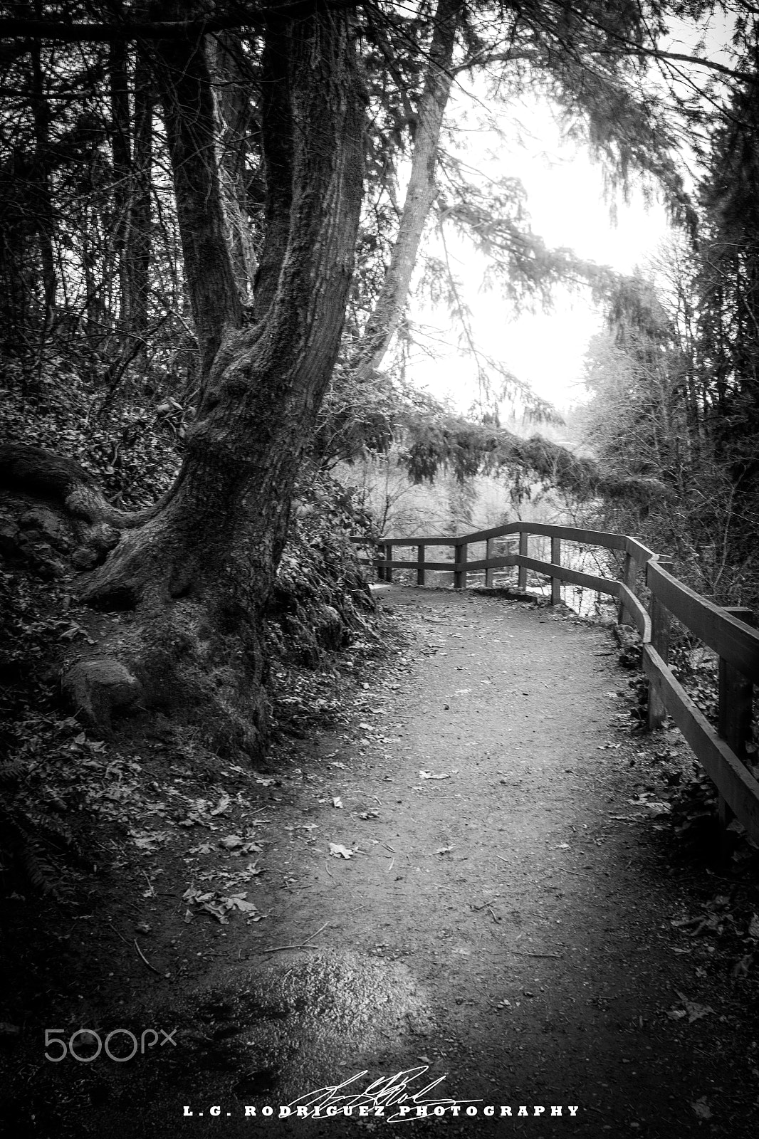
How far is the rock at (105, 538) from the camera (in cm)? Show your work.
Edges: (88, 529), (117, 544)
True size: about 26.0 cm
Size in pixels = sqrt((117 - 88)^2 + (544 - 529)^2) = 33 px
Focal length: about 670 px
Depth = focal length * true size / size in pixels = 670 * 26.0 / 33 = 527.9 cm
